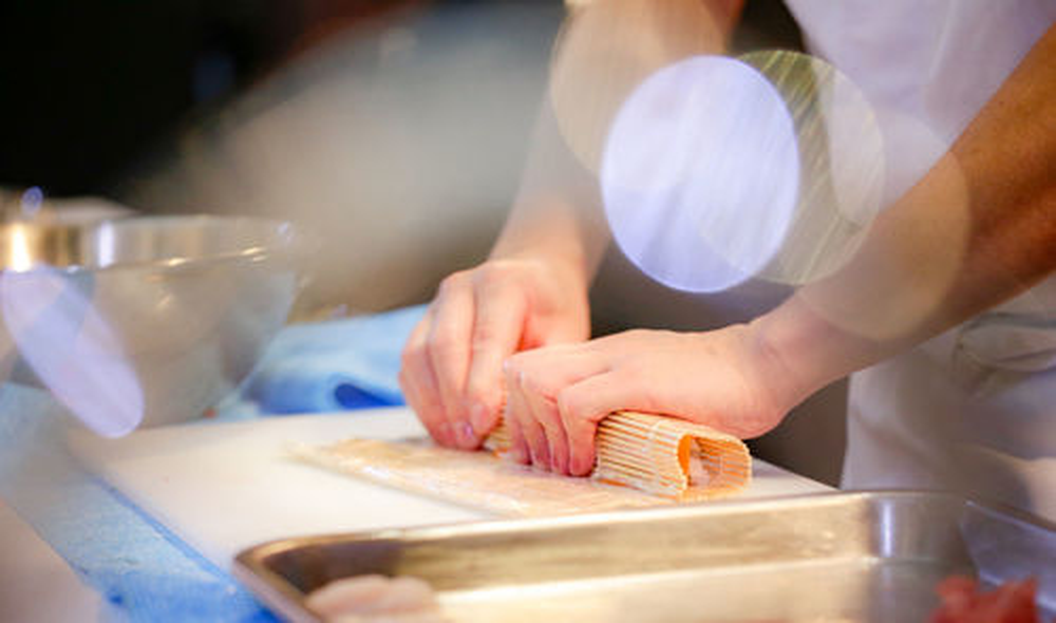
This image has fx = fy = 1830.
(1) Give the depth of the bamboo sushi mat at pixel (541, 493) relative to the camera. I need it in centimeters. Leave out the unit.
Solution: 110.1
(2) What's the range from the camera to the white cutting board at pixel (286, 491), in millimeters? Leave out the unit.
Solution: 1148
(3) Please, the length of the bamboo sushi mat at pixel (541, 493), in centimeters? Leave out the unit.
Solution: 27.4
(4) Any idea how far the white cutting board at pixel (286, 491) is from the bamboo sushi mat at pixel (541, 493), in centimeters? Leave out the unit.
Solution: 16.7
